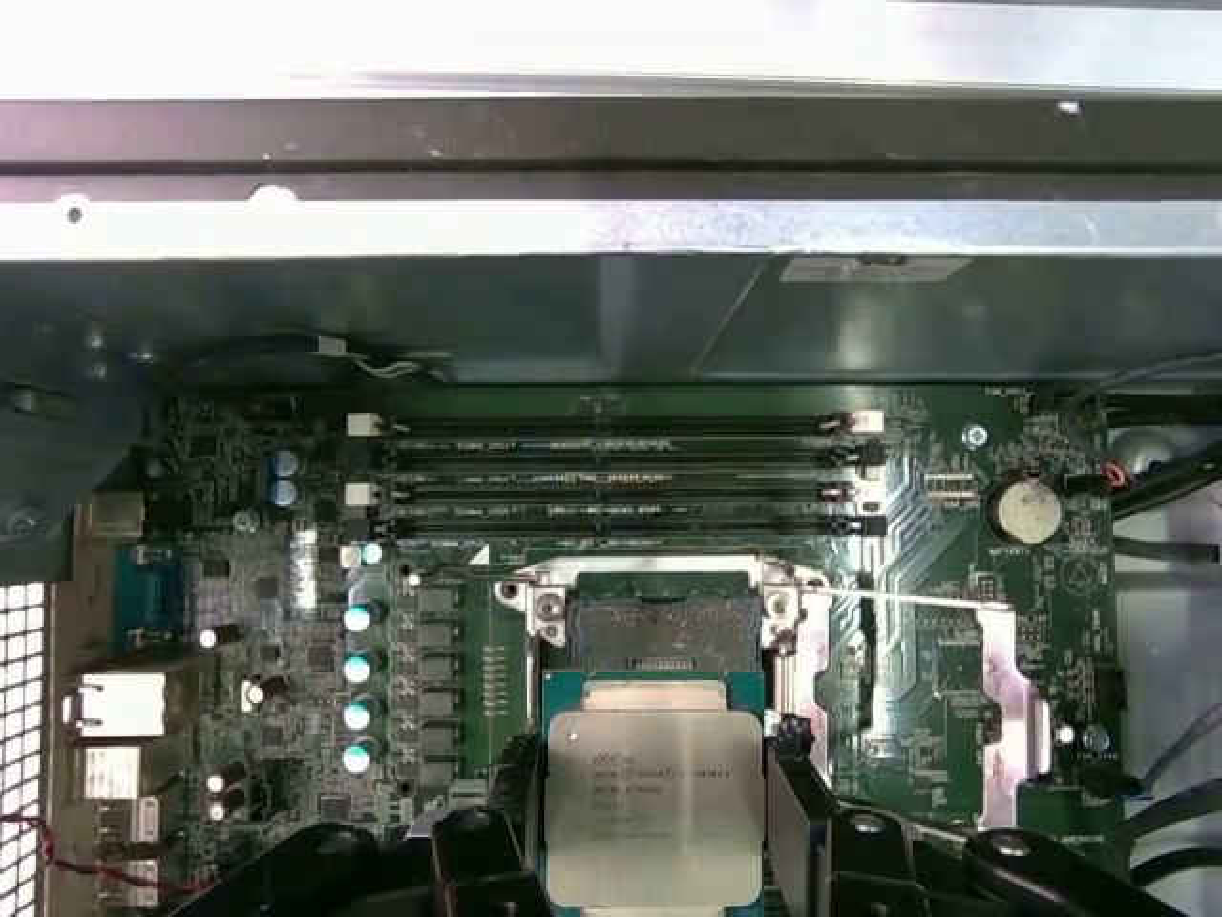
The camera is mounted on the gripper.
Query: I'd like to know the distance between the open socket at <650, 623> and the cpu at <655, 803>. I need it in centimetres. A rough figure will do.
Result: Just about 9 cm.
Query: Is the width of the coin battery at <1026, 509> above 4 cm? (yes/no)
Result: No
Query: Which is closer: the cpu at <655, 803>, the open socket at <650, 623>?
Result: The closer one is the cpu.
